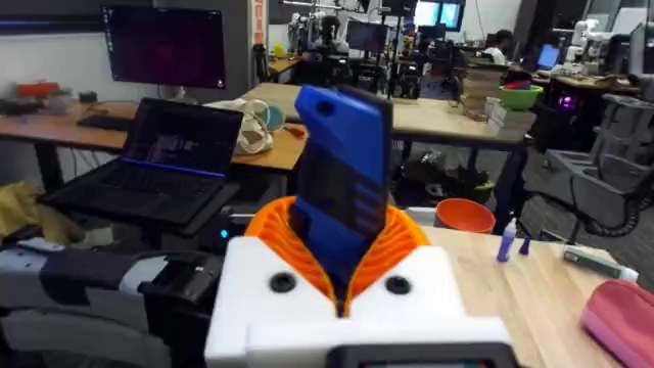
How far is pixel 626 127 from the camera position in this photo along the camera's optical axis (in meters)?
2.59

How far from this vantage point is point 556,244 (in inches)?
34.66

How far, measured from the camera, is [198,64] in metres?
1.66

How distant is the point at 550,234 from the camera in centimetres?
223.8

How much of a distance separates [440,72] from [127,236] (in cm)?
401.1

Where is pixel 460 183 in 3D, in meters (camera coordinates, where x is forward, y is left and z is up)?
(2.426, -0.834, -0.033)

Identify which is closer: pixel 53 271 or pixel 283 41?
pixel 53 271

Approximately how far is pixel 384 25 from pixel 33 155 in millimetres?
3311

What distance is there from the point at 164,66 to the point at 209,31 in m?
0.28

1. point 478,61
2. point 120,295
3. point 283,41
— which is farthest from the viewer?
point 283,41

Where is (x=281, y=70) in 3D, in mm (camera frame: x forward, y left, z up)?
(3464, 465, 1006)

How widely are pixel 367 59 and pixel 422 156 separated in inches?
76.78

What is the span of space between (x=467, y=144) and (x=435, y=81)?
2976 millimetres

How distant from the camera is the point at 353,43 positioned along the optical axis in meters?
4.15

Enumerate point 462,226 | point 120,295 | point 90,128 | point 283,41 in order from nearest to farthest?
point 120,295, point 462,226, point 90,128, point 283,41

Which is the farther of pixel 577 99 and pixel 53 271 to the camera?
pixel 577 99

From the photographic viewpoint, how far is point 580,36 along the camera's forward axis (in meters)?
4.48

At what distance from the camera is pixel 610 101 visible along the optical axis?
8.884 feet

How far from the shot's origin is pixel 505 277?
749mm

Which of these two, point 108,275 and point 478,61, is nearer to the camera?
point 108,275

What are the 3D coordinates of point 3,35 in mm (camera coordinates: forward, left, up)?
(1677, 1473, 644)

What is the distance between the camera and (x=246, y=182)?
1.37m

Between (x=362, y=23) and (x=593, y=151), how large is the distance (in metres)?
2.54
